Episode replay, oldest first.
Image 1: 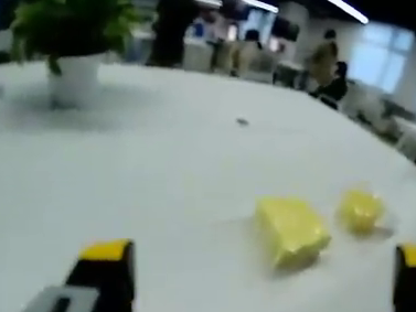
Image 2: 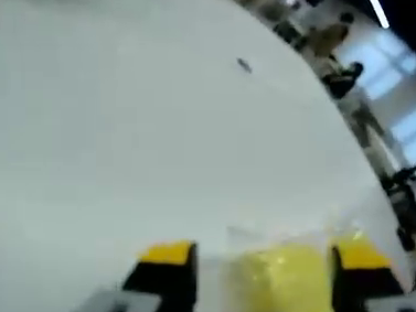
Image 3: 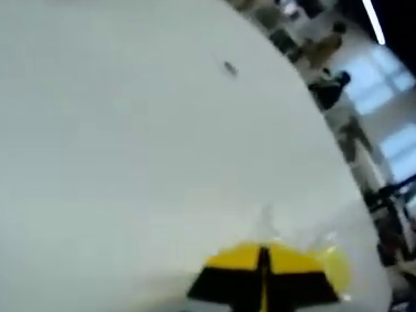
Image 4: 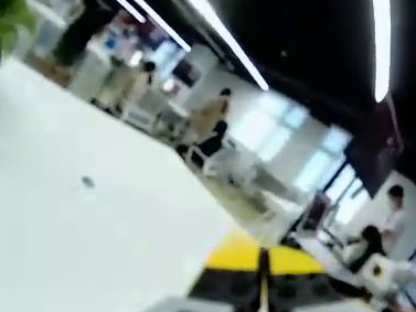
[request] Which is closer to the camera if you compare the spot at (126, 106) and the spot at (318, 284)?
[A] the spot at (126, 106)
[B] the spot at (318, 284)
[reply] [B]
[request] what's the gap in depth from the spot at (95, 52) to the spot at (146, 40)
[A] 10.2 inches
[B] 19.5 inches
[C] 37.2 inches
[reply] [B]
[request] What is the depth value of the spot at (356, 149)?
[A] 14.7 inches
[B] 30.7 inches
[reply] [B]
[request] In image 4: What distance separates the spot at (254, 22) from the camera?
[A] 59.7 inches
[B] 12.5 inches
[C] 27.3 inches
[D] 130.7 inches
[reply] [D]
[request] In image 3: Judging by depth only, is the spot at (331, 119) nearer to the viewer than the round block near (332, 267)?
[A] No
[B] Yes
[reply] [A]
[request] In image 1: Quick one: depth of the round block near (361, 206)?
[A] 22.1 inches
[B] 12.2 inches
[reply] [B]
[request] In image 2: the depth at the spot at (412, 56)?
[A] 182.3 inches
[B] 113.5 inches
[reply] [B]
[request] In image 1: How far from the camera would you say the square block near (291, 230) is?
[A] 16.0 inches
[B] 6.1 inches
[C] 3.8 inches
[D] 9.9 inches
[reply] [D]
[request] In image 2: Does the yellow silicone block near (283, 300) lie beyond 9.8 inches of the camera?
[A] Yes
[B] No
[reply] [B]
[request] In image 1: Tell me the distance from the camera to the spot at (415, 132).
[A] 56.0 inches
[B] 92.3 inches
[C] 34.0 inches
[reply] [A]
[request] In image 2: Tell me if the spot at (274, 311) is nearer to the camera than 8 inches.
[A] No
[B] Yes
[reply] [B]
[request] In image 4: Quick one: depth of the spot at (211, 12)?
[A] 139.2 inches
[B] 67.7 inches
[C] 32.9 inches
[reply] [A]
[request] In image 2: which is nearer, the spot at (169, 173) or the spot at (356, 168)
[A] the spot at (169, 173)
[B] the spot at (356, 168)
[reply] [A]
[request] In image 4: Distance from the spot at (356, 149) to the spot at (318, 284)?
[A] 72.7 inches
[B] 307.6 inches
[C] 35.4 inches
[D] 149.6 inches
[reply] [C]
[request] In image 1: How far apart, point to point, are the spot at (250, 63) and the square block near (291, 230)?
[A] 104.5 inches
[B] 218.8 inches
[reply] [A]
